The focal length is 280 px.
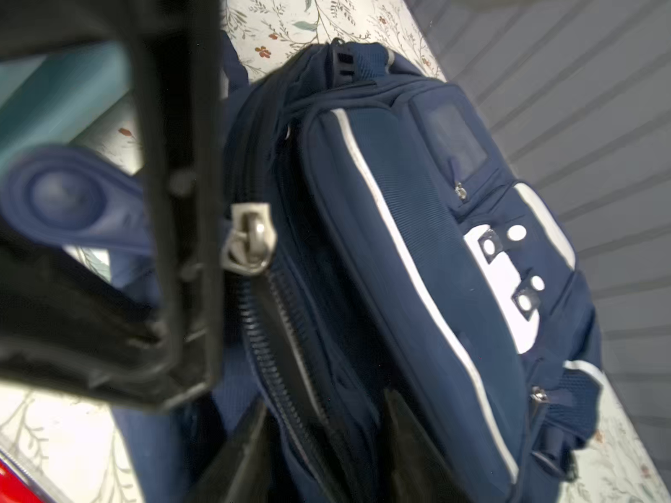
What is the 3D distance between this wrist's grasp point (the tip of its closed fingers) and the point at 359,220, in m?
0.068

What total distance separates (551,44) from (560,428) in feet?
1.506

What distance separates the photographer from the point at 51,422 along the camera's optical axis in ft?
0.470

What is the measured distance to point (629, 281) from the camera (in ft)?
1.281

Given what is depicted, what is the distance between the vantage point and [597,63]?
36.9cm

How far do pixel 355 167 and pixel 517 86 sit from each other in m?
0.470

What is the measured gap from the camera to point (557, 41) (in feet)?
1.293

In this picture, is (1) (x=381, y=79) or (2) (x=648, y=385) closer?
(1) (x=381, y=79)

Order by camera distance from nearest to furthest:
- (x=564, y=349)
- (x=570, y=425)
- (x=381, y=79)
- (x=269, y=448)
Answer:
1. (x=269, y=448)
2. (x=381, y=79)
3. (x=570, y=425)
4. (x=564, y=349)

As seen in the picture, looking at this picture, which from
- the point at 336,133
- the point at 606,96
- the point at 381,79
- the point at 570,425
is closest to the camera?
the point at 336,133

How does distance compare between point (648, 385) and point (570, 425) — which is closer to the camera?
point (570, 425)

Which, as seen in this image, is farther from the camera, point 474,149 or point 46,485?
point 474,149

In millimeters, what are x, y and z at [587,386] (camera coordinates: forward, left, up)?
(248, -215, -107)

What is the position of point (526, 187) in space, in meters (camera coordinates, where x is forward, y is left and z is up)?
(0.300, -0.200, 0.063)

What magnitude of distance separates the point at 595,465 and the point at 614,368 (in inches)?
6.13

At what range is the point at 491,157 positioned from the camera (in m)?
0.282

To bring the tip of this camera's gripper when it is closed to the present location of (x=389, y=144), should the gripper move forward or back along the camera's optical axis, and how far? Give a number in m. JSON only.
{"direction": "forward", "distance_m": 0.052}

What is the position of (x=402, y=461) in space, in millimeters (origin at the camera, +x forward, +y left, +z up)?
(64, -15, -44)

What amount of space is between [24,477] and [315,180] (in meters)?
0.190

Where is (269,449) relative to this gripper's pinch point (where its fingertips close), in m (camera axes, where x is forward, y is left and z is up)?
(-0.026, 0.013, 0.003)

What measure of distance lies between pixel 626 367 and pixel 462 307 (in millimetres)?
453

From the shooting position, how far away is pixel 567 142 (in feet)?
1.345

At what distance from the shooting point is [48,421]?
0.143 metres

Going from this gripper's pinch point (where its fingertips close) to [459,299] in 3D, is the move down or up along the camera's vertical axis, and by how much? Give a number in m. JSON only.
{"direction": "up", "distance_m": 0.025}

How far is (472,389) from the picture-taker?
13.1 cm

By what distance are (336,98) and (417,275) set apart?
0.300 ft

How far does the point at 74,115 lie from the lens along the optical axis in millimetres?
168
